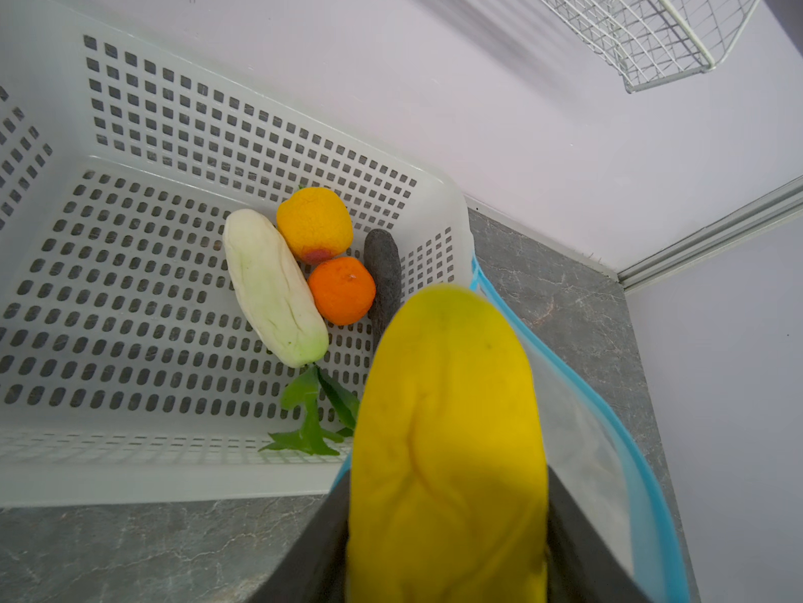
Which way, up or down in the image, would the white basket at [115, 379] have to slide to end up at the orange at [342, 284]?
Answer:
Up
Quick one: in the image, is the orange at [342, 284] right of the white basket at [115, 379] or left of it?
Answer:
Right
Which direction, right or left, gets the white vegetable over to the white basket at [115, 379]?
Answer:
Left
